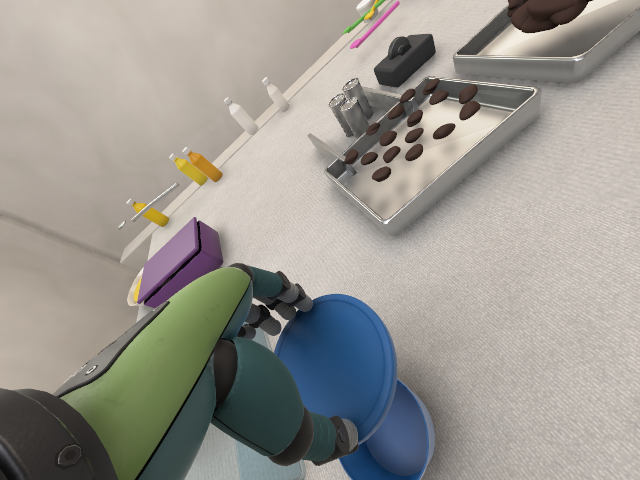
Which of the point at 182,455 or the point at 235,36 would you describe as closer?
the point at 182,455

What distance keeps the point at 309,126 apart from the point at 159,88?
1397mm

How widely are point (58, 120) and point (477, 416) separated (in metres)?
2.31

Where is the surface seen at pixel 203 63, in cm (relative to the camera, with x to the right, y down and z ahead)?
(-75.8, -114.8, 160.5)

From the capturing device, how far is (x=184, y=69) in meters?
1.58

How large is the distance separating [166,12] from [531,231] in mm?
2053

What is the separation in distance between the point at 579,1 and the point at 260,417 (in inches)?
24.64

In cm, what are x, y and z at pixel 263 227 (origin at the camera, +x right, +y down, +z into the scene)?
(-14.9, -3.3, 65.2)

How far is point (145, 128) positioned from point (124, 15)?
584mm

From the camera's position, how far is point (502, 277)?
0.988 feet

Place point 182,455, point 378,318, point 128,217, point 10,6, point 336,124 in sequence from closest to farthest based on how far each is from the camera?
point 182,455 → point 378,318 → point 336,124 → point 10,6 → point 128,217

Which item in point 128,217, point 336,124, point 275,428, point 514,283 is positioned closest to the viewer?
point 275,428

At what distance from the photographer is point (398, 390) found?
0.977 feet

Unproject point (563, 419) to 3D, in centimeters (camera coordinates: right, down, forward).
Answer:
(21.7, 16.0, 22.0)

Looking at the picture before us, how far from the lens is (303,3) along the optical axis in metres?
1.64

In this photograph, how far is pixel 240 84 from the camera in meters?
1.75

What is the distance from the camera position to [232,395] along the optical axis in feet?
0.27

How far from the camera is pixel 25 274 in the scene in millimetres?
1495

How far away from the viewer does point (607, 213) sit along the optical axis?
0.912ft

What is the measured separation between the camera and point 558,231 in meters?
0.29

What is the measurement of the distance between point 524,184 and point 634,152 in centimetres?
10.6

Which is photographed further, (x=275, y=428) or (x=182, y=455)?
(x=275, y=428)

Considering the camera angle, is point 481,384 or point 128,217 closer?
point 481,384
